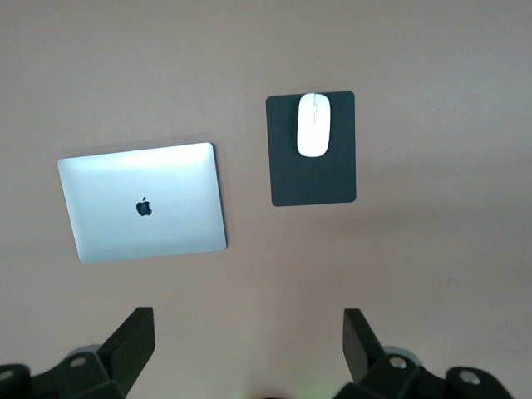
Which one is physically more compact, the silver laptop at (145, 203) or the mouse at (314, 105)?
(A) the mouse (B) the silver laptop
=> (A)
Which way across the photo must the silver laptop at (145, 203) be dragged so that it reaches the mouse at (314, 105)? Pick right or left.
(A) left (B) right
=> (B)
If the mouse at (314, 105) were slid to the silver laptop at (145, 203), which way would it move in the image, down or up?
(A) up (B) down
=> (B)
